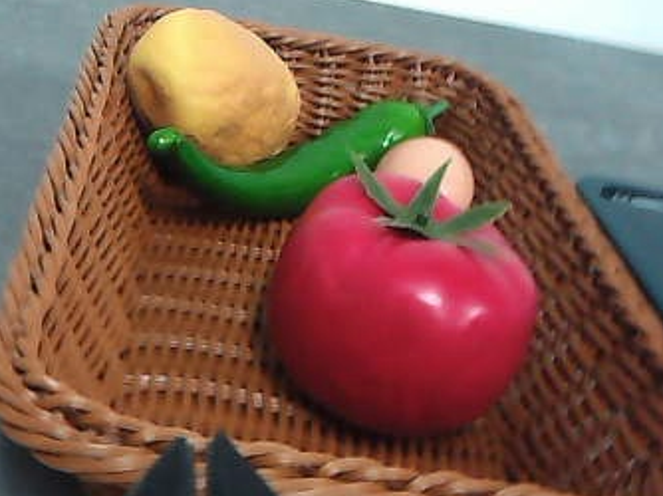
Input: How wide is the glossy red tomato, so I know how far to open the claw? (Unit: inches)
Output: About 3.0 in
Input: Find the depth of the egg. (Unit: inches)
Output: About 15.0 in
Input: How far is the wicker basket near 128,346 from the glossy red tomato near 399,330? (Unit: inches)
Output: About 3.8 in
